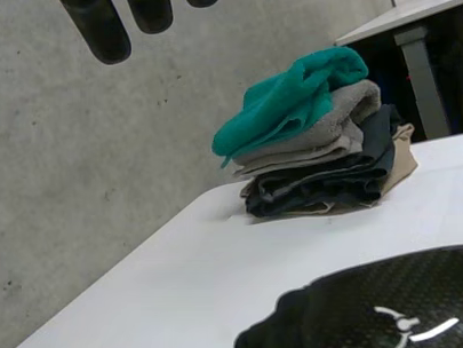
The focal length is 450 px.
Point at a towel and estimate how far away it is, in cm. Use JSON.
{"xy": [282, 105], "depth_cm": 57.0}
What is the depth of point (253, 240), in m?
0.624
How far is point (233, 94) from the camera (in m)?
1.129
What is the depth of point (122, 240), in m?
0.776
